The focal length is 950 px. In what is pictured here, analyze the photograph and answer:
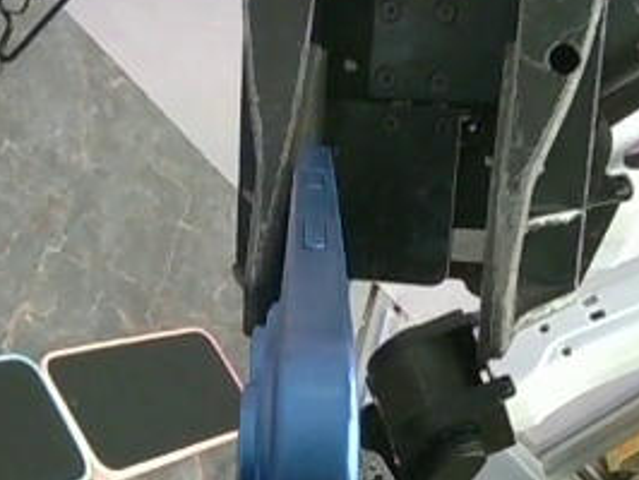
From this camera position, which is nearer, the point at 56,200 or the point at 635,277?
the point at 635,277

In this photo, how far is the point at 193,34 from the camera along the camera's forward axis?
2.613 feet

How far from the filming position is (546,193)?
0.25m

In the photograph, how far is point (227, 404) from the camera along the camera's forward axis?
1.880 feet

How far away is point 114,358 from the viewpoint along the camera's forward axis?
0.52 meters

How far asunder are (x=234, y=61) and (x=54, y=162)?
0.749 ft

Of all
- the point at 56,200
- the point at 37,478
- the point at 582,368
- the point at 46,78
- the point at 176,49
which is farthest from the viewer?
the point at 176,49

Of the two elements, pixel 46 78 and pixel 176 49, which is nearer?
pixel 46 78

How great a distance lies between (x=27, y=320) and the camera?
507 millimetres

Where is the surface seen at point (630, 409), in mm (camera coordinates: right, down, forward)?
(295, 160, 876)

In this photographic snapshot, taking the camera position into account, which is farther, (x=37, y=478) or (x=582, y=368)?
(x=582, y=368)

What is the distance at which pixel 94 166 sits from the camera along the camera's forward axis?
652 mm

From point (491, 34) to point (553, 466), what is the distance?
2.404ft

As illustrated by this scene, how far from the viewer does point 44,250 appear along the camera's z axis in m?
0.55

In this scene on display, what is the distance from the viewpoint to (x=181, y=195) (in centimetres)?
71.8

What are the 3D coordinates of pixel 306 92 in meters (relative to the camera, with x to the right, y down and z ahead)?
(-0.003, -0.035, 0.232)

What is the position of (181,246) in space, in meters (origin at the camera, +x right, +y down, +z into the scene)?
(-0.098, 0.005, 0.672)

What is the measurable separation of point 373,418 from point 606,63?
28.6 cm

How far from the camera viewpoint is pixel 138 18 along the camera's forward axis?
0.80 meters

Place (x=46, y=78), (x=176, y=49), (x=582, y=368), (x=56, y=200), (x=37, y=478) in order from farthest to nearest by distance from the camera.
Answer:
(x=176, y=49) > (x=46, y=78) > (x=56, y=200) > (x=582, y=368) > (x=37, y=478)

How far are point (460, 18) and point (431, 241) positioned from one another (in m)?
0.06

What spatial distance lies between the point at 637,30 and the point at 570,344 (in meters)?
0.24

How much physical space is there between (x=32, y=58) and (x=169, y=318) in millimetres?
219
